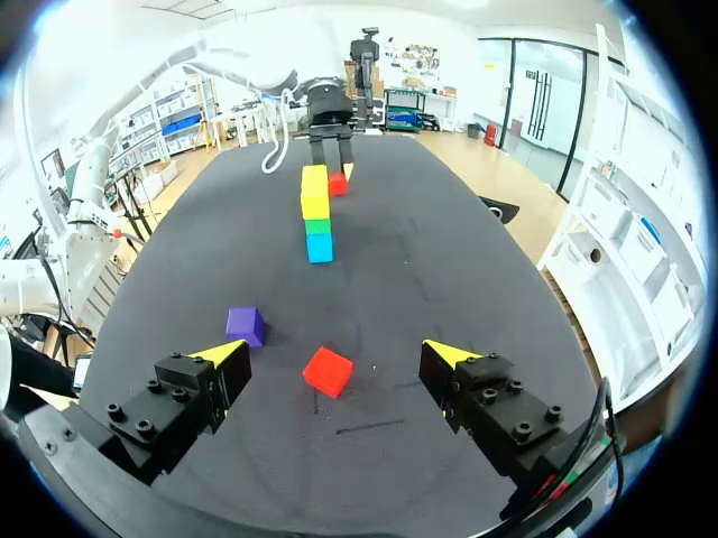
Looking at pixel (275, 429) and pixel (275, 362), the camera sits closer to pixel (275, 429).
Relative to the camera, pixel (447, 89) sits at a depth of 342 cm.
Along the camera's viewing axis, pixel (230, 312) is 21 cm out.
